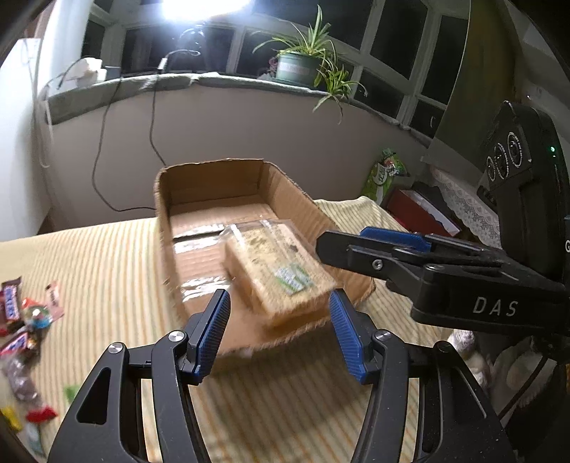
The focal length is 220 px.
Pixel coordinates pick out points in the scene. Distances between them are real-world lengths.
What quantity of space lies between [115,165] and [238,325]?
52.4 centimetres

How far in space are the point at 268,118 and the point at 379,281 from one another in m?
0.502

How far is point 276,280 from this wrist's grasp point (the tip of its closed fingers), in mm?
65

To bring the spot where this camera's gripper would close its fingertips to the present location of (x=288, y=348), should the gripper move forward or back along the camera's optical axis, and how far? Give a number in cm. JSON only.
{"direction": "forward", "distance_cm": 5.4}

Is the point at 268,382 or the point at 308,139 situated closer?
the point at 268,382

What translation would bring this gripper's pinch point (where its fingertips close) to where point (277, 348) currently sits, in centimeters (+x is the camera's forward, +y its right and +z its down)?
(1.4, -0.2, 4.6)

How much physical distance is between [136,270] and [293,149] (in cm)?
57.1

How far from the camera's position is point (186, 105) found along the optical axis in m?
0.428

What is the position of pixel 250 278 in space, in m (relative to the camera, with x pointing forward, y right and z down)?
(0.192, -0.027, 0.037)

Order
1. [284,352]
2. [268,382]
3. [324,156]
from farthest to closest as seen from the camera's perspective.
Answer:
[324,156], [284,352], [268,382]

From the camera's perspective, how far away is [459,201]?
0.856 m

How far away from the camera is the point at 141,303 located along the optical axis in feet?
0.592

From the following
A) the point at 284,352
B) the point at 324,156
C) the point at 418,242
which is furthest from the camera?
the point at 324,156

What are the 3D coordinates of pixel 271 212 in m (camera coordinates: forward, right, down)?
(0.329, -0.013, -0.036)

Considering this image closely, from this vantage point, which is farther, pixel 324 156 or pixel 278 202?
pixel 324 156

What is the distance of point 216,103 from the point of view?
45.9 cm

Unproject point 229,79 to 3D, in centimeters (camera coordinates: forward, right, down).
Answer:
(43.0, -12.7, -38.9)

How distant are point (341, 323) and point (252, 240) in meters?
0.152

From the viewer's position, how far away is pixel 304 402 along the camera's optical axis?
0.480ft

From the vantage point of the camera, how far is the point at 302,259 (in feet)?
0.727

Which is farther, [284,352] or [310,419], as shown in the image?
[284,352]

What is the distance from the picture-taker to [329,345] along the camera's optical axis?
194mm

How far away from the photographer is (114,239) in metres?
0.227

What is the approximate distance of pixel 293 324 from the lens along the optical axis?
0.190m

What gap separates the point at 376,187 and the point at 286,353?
2.721 ft

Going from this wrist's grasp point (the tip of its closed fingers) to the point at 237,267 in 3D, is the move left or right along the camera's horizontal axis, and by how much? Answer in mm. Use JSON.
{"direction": "left", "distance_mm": 42}

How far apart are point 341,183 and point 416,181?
55.1 centimetres
